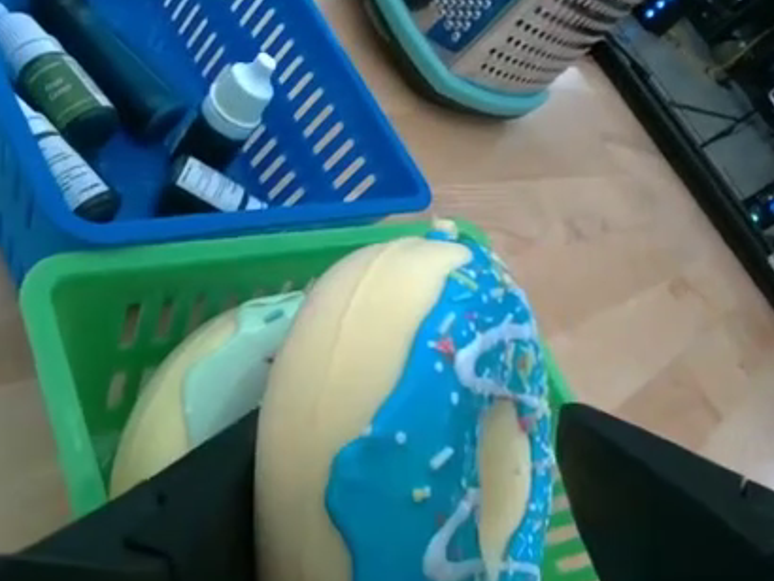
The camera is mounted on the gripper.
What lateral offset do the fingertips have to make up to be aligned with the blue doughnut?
Left 0.5cm.

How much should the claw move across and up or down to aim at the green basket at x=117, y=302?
Left 5.6cm, up 1.9cm.

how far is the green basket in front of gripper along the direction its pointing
1.2cm.

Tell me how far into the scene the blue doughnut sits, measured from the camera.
7.5cm.

